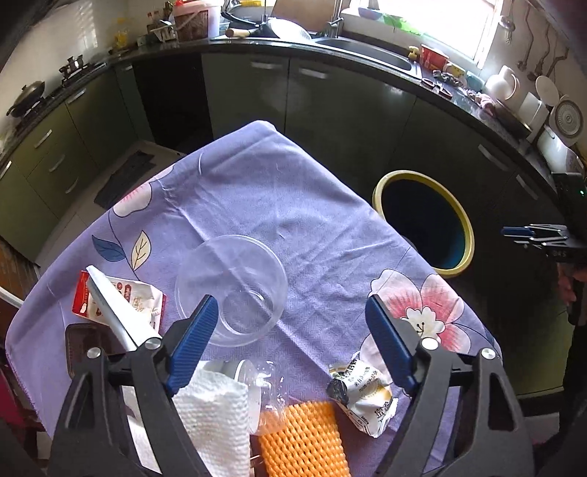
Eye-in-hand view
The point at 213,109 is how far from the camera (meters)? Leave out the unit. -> 0.852
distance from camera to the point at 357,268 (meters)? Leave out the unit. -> 0.243
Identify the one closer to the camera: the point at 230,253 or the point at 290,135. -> point at 230,253
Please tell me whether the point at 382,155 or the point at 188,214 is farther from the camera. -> point at 382,155
